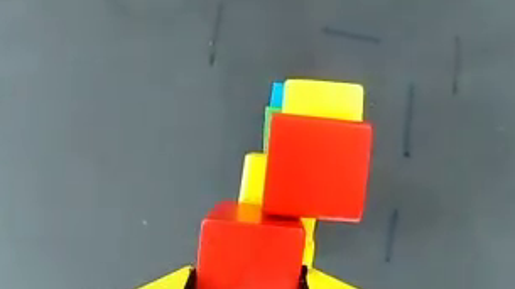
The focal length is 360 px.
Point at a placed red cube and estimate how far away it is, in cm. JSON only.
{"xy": [318, 154], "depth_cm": 10.2}
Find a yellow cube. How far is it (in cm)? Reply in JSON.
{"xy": [318, 98], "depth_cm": 13.0}
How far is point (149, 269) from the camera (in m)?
0.227
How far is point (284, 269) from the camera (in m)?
0.092
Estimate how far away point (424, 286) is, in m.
0.214
